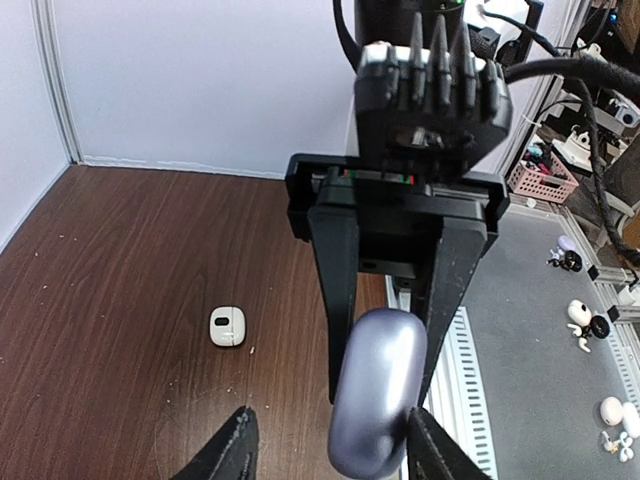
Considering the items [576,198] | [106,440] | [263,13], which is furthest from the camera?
[576,198]

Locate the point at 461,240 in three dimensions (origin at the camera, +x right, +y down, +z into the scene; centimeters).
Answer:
(5.2, -0.4, 12.4)

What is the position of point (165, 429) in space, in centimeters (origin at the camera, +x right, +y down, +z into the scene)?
(-18.6, 20.4, 31.7)

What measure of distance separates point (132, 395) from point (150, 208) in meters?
0.34

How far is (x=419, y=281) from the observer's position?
169mm

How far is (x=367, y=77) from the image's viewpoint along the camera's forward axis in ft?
0.21

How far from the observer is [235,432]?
0.248 ft

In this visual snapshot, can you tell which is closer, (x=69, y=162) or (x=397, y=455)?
(x=397, y=455)

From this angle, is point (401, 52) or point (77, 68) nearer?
point (401, 52)

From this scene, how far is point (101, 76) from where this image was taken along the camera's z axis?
53.1 cm

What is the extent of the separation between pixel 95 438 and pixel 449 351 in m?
0.48

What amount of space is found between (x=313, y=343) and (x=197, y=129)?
1.624 ft

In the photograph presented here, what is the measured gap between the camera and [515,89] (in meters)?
0.54

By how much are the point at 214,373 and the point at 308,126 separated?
1.572 ft

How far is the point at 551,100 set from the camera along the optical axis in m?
0.53

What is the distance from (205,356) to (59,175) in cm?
58.5

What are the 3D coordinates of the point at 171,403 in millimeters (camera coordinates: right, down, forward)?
(-185, 180, 340)

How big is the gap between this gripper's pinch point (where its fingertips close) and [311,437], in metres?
0.30

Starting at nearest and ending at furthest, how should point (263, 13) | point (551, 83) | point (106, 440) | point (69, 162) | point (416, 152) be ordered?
point (416, 152) → point (106, 440) → point (263, 13) → point (551, 83) → point (69, 162)

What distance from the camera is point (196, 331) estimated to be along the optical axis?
0.41 meters

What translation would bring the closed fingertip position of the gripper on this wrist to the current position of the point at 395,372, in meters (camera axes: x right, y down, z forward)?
(0.020, -0.015, 0.007)

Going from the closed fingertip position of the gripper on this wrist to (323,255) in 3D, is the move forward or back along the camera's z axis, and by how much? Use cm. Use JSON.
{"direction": "forward", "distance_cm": 3.6}

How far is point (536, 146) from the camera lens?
0.83m

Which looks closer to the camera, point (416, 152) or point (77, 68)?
point (416, 152)

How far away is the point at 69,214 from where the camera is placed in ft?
1.68

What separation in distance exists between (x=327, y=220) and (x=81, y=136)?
0.82 m

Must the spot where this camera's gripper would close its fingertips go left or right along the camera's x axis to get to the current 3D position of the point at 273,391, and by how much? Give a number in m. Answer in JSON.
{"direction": "left", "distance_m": 0.067}
